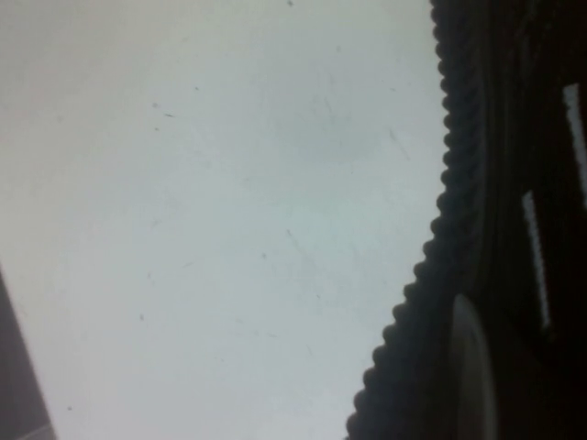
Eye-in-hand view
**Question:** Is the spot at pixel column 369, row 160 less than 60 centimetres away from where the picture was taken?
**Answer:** yes

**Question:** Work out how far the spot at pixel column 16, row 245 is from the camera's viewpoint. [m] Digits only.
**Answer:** 0.360

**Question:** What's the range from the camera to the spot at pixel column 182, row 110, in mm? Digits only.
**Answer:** 393

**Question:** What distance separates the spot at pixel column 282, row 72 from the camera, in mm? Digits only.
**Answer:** 414

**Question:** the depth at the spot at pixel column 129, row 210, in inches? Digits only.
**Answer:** 14.9

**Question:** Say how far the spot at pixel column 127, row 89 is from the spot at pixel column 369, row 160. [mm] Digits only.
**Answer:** 184

